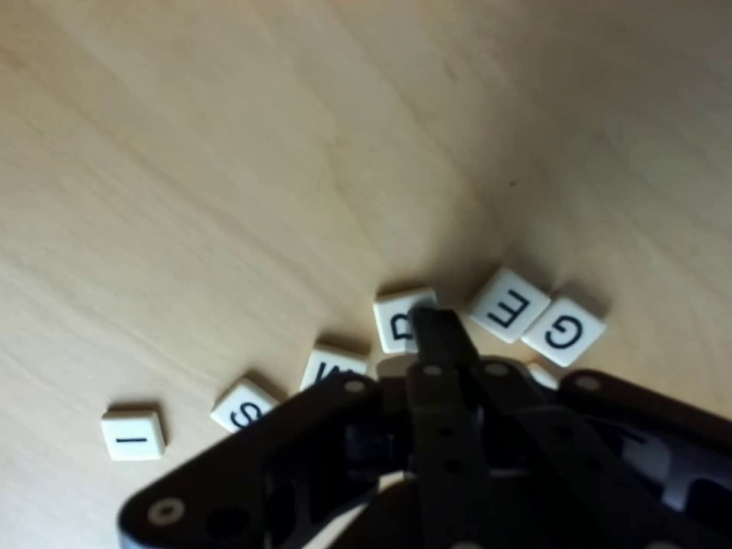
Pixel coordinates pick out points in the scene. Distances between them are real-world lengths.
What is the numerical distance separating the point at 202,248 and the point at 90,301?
0.041 meters

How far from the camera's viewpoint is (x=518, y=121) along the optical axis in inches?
5.93

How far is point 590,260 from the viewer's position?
16.7 centimetres

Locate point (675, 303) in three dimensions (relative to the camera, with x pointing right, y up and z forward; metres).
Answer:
(0.093, -0.009, 0.174)

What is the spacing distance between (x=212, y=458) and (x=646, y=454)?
8.4cm

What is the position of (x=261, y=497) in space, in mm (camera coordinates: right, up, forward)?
(-17, -36, 90)

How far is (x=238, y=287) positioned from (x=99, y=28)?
7.8cm

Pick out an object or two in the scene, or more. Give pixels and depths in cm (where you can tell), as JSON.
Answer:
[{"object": "white letter tile", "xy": [391, 324], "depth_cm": 17.1}, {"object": "partly covered tile", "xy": [331, 365]}]

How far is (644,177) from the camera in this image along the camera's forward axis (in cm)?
15.8

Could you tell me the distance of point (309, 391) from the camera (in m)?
0.119

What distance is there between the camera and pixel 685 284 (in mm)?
171

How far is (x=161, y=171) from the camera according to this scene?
0.503 ft

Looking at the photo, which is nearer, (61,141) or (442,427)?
(442,427)

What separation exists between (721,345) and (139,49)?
0.624 ft

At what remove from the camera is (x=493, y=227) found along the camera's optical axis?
162mm

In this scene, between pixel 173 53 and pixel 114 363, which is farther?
pixel 114 363

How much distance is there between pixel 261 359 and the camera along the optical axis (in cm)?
17.8
